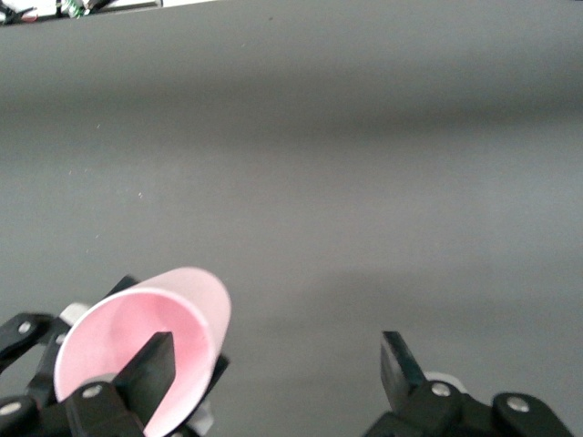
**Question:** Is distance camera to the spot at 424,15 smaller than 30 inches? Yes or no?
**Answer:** Yes

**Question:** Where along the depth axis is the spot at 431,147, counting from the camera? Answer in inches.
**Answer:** 17.6

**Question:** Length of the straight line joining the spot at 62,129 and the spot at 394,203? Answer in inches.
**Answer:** 18.0

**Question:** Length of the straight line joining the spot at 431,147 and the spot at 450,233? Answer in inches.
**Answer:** 4.4

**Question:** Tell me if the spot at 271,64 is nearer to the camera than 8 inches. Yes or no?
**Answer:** No

